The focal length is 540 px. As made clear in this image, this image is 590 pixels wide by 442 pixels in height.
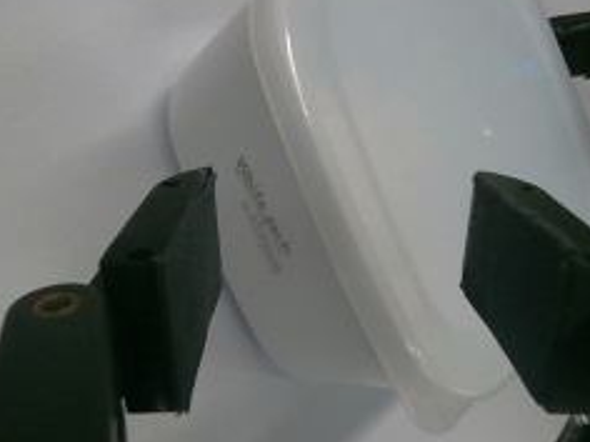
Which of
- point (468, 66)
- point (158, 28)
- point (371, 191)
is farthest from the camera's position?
point (158, 28)

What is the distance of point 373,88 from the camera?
0.122 meters

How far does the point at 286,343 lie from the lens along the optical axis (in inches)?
5.98

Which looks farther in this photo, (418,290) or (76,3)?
(76,3)

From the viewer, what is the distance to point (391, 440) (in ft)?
0.620

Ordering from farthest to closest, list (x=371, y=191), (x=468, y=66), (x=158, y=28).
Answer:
1. (x=158, y=28)
2. (x=468, y=66)
3. (x=371, y=191)

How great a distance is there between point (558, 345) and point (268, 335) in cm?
9.8

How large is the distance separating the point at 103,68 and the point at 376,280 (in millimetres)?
100

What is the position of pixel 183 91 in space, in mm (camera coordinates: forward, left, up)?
(150, 30, 36)

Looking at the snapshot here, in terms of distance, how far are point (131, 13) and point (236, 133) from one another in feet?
0.207

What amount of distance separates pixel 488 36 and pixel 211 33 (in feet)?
0.289

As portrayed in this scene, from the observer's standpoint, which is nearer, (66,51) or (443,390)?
(443,390)

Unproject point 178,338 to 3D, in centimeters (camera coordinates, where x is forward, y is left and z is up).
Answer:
(7.3, 1.5, -1.6)

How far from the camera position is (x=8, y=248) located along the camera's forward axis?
130 mm

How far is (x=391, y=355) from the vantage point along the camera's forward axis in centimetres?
11.3

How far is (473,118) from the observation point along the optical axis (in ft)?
0.474

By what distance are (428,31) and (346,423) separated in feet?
0.407

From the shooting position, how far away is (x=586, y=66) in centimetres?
21.0

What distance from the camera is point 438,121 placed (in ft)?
0.441

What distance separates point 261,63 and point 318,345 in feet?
0.236

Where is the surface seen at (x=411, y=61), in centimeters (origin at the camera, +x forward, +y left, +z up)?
(13.2, -2.9, 3.9)

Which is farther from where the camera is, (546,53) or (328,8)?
(546,53)

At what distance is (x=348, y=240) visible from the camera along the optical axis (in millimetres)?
110
